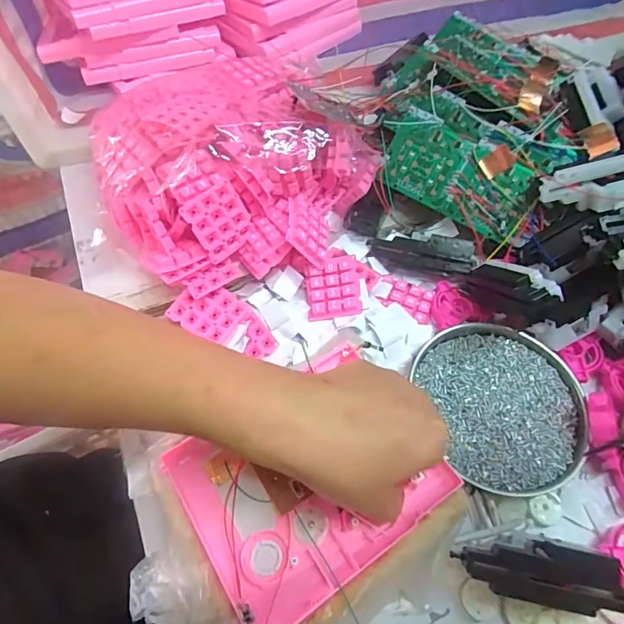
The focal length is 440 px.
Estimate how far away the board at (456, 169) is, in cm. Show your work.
Endpoints: (391, 138), (526, 210)
True size ≈ 14.5 cm
Apparent size = sqrt((526 - 391)^2 + (210 - 138)^2) = 153 px
Depth = focal length * true size / apparent size = 440 * 14.5 / 153 = 41.7 cm
